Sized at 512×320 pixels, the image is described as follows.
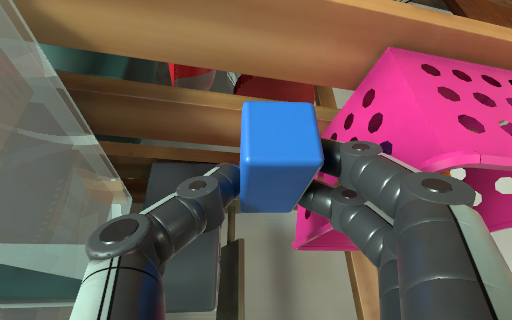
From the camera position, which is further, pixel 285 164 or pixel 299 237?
pixel 299 237

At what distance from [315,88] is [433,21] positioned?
446 mm

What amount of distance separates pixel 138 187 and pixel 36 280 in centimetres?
17.6

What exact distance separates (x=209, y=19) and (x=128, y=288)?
4.74 inches

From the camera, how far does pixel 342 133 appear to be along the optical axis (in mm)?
175

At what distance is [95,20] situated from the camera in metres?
0.12

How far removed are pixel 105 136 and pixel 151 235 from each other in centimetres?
33.8

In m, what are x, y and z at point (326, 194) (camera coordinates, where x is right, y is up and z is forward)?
(0.033, -0.016, 0.115)

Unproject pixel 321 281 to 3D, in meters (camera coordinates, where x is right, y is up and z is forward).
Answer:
(0.131, -0.243, 0.492)

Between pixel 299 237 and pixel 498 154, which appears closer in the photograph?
pixel 498 154

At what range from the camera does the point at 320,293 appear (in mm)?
481

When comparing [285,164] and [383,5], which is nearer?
[285,164]

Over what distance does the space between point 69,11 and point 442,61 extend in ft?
0.66

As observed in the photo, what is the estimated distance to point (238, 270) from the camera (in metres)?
0.27

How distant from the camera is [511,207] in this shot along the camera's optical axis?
0.544 feet

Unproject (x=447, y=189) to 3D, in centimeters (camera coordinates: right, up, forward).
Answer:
(5.2, -0.8, 6.7)

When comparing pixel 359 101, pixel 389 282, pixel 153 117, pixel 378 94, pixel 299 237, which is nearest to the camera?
pixel 389 282

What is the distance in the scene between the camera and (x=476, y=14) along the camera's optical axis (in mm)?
1098

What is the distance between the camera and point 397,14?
4.91 inches

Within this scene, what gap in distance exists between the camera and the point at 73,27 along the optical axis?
12.6cm

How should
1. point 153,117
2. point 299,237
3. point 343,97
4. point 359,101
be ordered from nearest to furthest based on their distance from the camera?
1. point 359,101
2. point 153,117
3. point 299,237
4. point 343,97

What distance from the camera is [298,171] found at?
0.298ft

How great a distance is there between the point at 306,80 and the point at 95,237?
140 millimetres
